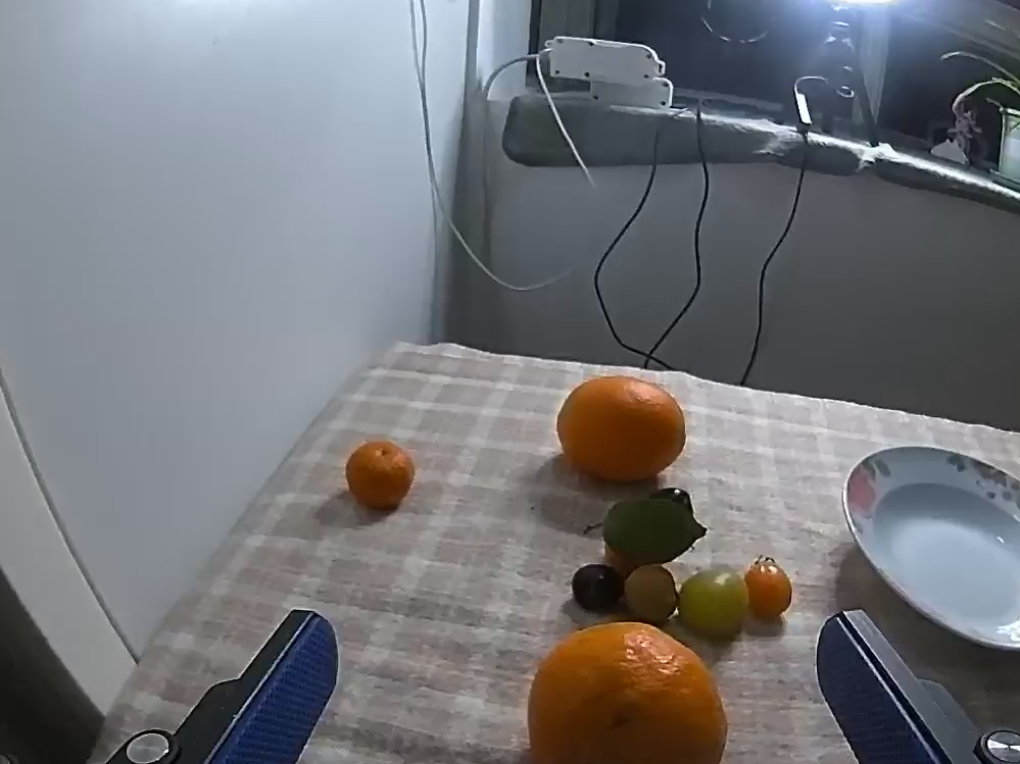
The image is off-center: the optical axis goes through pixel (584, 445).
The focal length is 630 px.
Provide the 3D position vector of the leaf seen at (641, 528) in the camera's frame, axes x right, y down, z forward, in inches. -> (1.2, 1.7, 11.8)
